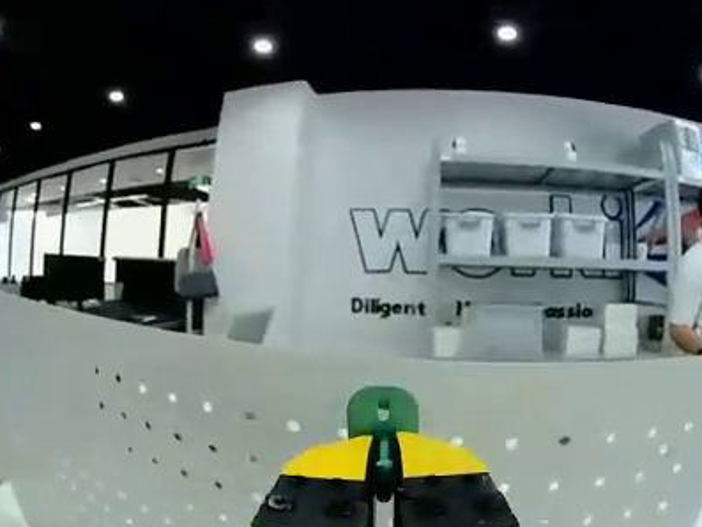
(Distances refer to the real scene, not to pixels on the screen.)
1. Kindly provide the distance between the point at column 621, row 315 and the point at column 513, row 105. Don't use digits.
one hundred seventy-one centimetres
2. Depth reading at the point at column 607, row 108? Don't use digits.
two hundred twenty-eight centimetres
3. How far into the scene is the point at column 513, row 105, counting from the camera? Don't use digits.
two hundred forty-six centimetres
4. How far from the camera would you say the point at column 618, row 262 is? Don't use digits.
one hundred seventy-six centimetres
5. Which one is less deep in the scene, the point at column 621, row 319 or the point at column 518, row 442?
the point at column 518, row 442
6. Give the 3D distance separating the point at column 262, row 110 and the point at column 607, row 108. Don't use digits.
two hundred seventy-two centimetres
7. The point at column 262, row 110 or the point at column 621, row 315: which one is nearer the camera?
the point at column 621, row 315
